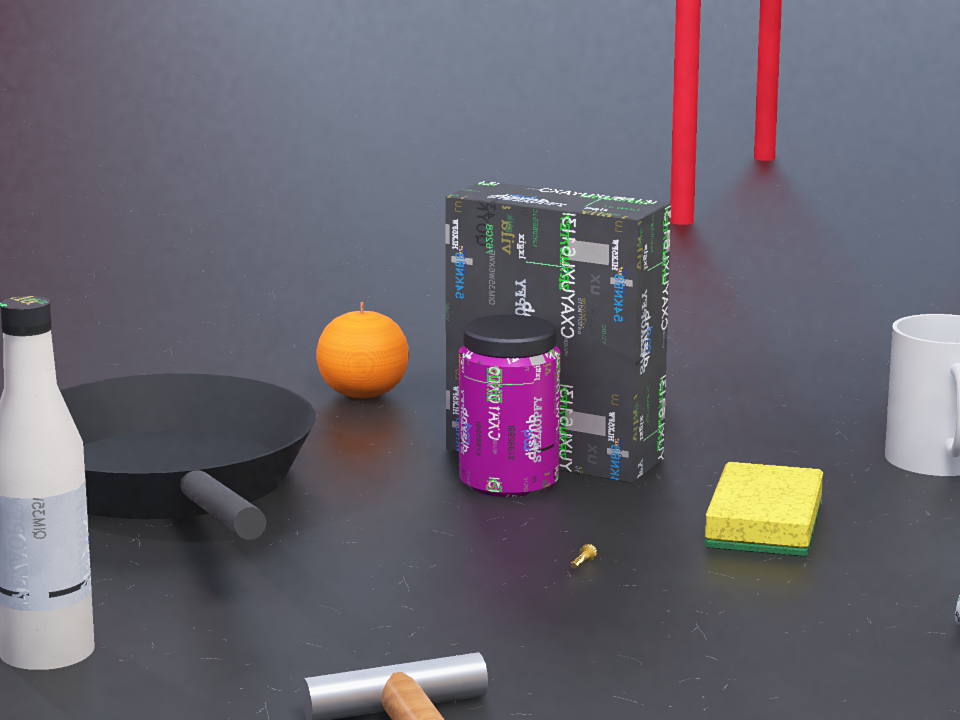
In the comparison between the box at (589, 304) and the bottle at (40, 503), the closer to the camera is the bottle.
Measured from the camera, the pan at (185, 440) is 1.8 meters away.
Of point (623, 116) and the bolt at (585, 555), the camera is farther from point (623, 116).
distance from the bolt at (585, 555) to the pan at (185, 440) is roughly 0.4 meters
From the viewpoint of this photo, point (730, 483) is 1.6 meters away.
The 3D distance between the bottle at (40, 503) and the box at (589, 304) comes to 0.5 meters.
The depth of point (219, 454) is 1.7 meters.
